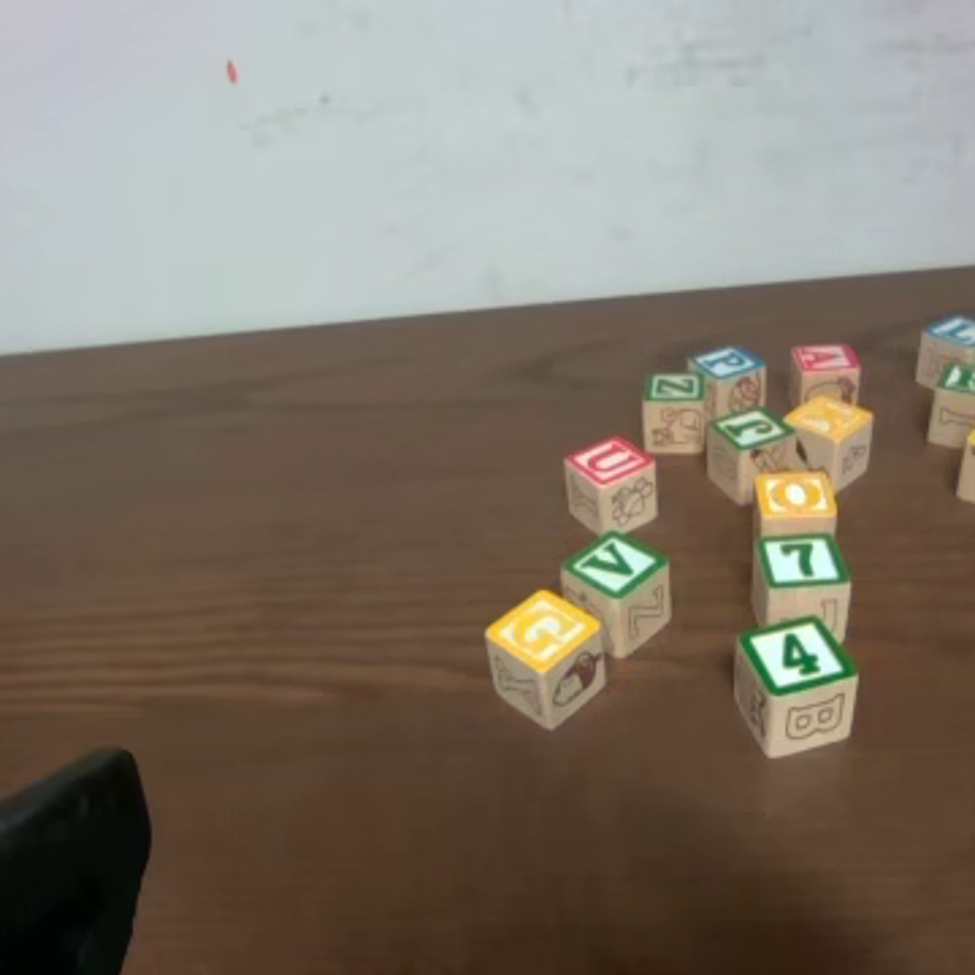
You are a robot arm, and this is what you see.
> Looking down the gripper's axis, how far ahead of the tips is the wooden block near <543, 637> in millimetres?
177
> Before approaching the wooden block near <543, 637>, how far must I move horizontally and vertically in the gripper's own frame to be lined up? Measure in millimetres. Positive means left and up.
5, -106
